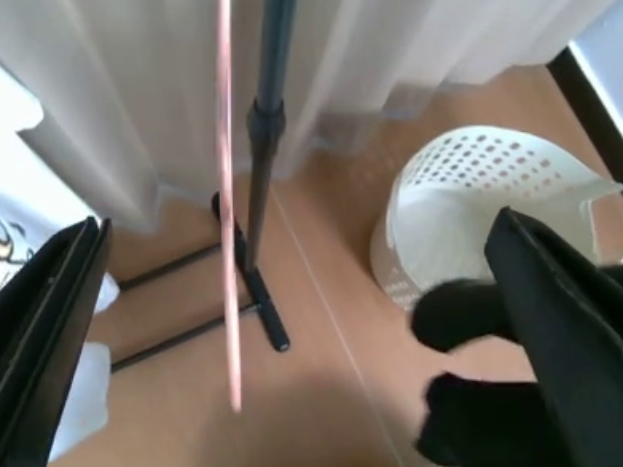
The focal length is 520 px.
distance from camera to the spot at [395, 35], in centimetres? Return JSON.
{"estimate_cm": 88.2}
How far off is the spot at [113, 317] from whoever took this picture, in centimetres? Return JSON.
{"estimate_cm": 115.4}
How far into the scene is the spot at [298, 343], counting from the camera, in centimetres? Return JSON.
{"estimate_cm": 120.1}
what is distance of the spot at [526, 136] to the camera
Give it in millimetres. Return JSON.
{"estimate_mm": 1046}
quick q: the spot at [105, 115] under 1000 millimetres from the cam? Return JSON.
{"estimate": true}
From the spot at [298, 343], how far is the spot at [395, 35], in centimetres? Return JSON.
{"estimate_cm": 68.0}
